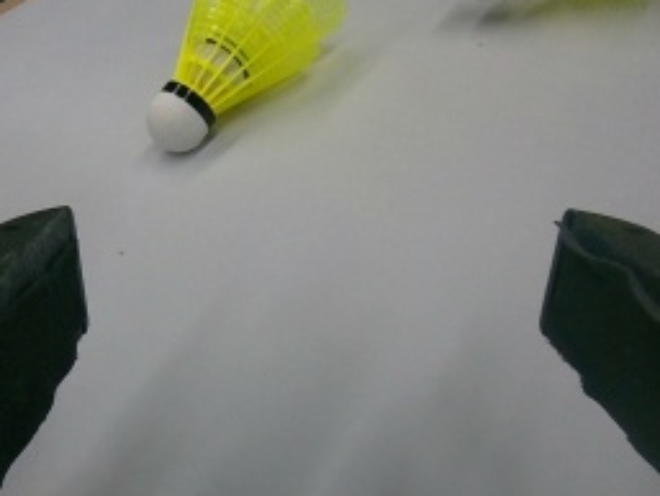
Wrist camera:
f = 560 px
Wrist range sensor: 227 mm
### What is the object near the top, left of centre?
A yellow shuttlecock

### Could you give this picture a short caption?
Gripper above a pale tabletop

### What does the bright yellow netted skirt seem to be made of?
It seems to be made of plastic.

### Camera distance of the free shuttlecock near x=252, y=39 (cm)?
24.2 centimetres.

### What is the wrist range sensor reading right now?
The wrist range sensor reads 227 mm.

